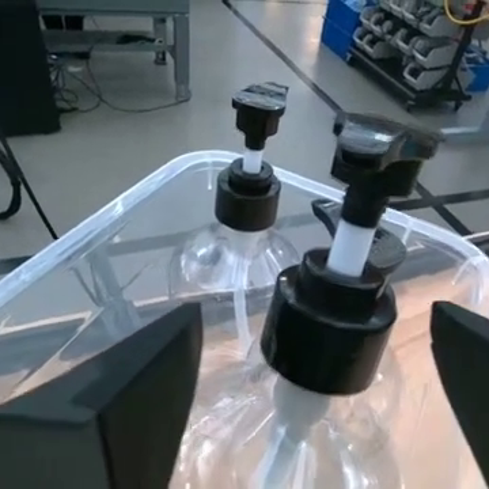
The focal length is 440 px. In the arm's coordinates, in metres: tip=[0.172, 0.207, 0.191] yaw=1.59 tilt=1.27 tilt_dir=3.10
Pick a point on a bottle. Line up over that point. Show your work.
Bottle: pixel (306, 440)
Spot straight below the gripper: (321, 325)
Error right in the image ~ 0.002 m
Error up in the image ~ -0.014 m
Image right, in the arm's axes = (cos(yaw), sin(yaw)) = (cos(1.59), sin(1.59)) = (-0.019, 1.000)
Image up, in the arm's axes = (-sin(yaw), cos(yaw)) = (-1.000, -0.019)
Move = error right * image right + error up * image up = 0.002 * (-0.019, 1.000) + (-0.014) * (-1.000, -0.019) = (0.014, 0.002) m
New position = tip + move = (0.172, 0.207) + (0.014, 0.002) = (0.186, 0.209) m
Length of the move = sqrt(0.014**2 + 0.002**2) = 0.014 m
Already lined up (within 0.02 m)? 0.014 < 0.02, so yes
